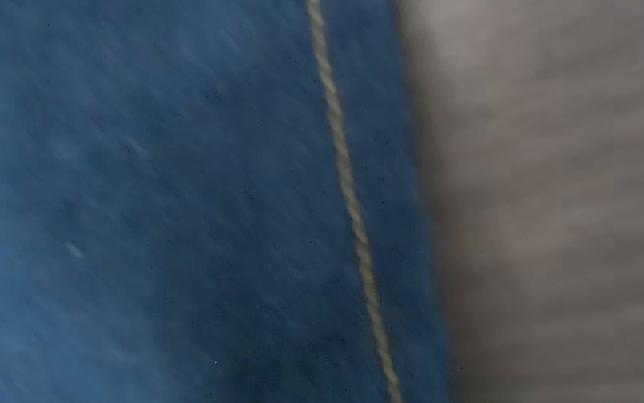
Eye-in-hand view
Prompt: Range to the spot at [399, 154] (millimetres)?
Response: 80 mm

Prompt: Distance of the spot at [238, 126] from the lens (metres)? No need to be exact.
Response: 0.09 m

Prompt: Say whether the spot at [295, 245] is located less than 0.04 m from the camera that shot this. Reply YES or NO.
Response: NO

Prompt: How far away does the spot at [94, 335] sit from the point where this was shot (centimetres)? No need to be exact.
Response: 11 cm

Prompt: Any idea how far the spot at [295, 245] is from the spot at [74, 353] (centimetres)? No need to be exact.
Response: 6 cm

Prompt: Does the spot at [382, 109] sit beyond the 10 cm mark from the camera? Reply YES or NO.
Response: NO

